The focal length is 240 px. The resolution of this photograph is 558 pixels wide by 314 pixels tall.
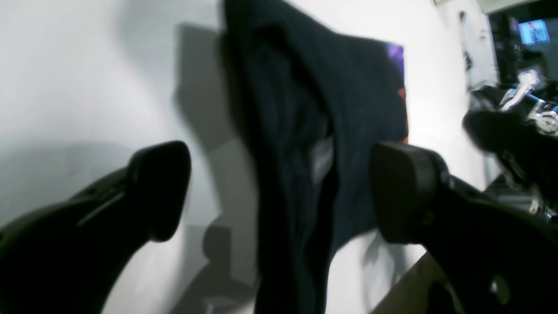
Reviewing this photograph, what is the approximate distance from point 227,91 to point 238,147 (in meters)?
0.037

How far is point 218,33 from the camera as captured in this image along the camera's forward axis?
15.4cm

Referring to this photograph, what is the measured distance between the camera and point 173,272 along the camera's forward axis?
122 millimetres

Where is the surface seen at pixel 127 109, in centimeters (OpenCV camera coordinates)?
(-7.8, -2.5, 11.7)

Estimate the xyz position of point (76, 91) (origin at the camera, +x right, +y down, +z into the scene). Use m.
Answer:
(-0.094, -0.031, 0.106)

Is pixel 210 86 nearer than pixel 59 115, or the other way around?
pixel 59 115

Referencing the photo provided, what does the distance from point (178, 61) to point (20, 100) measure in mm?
71

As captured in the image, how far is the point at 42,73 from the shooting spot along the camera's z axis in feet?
0.327

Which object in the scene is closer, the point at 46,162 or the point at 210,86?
the point at 46,162

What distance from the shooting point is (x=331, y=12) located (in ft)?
0.823

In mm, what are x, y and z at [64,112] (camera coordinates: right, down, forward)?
(-96, -21, 103)

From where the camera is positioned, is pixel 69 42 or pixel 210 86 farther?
pixel 210 86

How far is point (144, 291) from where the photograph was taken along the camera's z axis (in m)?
0.113

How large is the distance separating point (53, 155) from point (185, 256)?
0.075m

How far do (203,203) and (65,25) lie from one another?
10.6 cm

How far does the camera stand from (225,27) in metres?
0.157

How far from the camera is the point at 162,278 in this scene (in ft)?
0.389

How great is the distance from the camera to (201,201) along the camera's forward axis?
13.6 centimetres

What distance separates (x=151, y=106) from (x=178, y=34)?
47 mm

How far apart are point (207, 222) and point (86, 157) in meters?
0.066

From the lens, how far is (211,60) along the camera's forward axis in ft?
0.489
